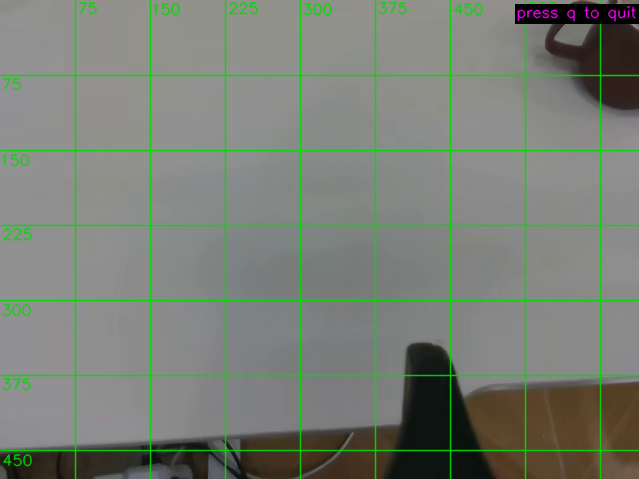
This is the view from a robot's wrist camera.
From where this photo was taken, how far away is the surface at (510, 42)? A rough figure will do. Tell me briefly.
Roughly 23 inches.

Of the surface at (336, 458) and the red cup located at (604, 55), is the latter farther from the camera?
no

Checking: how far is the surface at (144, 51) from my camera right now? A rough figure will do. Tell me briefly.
That's 23 inches.

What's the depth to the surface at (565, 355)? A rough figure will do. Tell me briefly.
Roughly 18 inches.

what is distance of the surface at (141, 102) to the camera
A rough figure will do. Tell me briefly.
That's 22 inches.

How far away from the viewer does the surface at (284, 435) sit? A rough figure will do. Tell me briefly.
I'd say 17 inches.

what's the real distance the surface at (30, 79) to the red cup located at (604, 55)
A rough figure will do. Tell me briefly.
About 20 inches apart.

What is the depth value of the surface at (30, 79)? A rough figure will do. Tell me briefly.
22 inches, roughly.

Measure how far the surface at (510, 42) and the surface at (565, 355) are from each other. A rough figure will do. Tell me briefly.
They're about 12 inches apart.

